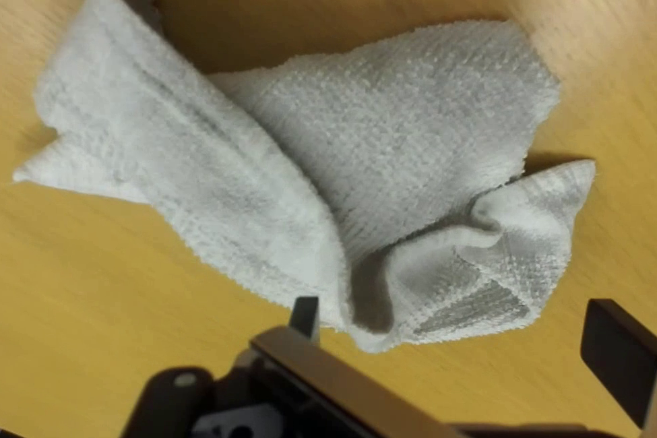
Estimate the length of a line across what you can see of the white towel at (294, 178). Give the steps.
Real span: about 28.0 cm
Edges: (26, 163), (585, 195)
Apparent span = sqrt((585 - 26)^2 + (195 - 163)^2) = 560 px
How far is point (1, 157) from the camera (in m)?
0.29
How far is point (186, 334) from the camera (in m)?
0.38
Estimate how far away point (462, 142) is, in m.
0.20
